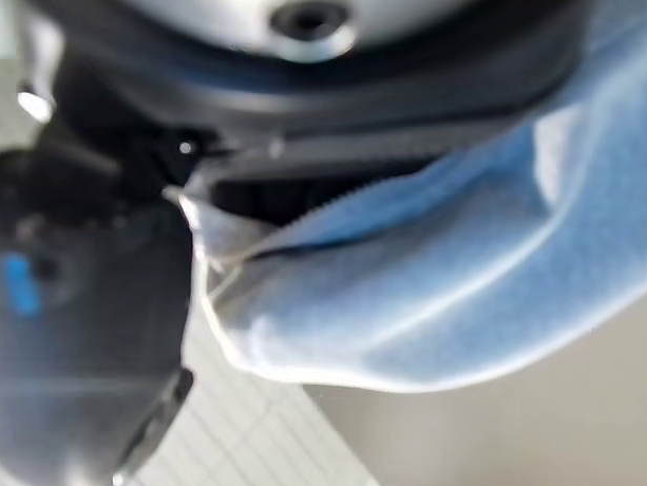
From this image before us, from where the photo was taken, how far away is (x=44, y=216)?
6.6 cm

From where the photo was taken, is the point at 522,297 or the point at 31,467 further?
the point at 522,297

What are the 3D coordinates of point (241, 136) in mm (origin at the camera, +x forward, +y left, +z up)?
(61, 16, 20)

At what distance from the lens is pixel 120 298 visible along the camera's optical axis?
6.2 cm

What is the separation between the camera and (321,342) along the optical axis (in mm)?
97

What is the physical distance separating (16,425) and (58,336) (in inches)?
0.97

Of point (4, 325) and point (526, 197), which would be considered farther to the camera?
point (526, 197)

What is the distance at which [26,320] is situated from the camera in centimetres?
6.3

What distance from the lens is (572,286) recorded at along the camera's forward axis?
92 mm

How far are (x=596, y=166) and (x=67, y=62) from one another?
0.132 meters

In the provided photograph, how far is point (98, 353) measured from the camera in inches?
2.51

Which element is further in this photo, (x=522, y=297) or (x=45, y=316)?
(x=522, y=297)

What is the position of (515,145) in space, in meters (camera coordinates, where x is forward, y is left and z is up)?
(0.099, -0.058, 0.030)

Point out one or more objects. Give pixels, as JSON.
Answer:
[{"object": "garment", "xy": [425, 287]}]

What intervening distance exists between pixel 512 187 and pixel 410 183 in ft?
0.123

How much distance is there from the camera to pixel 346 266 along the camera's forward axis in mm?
105

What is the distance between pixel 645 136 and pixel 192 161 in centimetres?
12.2

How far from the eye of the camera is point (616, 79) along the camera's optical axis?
0.088 metres
